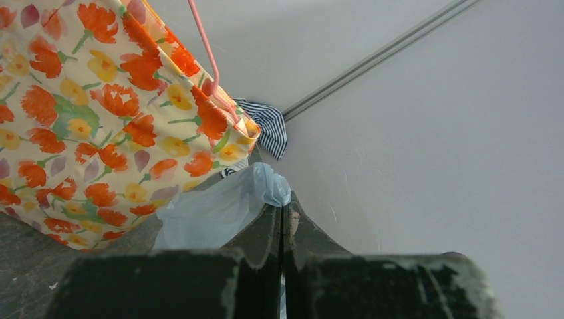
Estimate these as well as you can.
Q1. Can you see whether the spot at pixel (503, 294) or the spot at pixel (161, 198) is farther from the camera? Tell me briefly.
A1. The spot at pixel (503, 294), I'd say.

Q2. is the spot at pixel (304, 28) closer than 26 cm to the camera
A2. nope

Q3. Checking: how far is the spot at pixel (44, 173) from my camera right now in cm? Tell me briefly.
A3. 33.0 cm.

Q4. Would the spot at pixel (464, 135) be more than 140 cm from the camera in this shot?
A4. nope

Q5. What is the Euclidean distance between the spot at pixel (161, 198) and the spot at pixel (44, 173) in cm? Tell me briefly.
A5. roughly 13.8 cm

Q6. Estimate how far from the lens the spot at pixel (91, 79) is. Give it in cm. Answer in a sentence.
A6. The camera is 26.8 cm from the spot at pixel (91, 79).

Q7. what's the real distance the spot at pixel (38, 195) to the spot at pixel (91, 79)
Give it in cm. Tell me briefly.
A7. approx 18.4 cm

